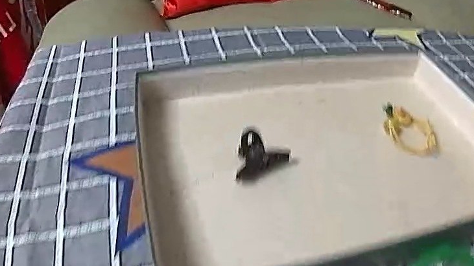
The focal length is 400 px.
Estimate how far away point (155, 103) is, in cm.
33.8
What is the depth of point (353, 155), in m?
0.303
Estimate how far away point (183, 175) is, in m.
0.279
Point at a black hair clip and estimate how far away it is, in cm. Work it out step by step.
Position in the image: (258, 158)
Endpoints: (239, 154), (290, 158)
Apparent span = √((290 - 239)² + (158 - 154)²) = 51 px
Real span ≈ 3.8 cm
Depth = focal length × real span / apparent span = 400 × 3.8 / 51 = 29.8 cm
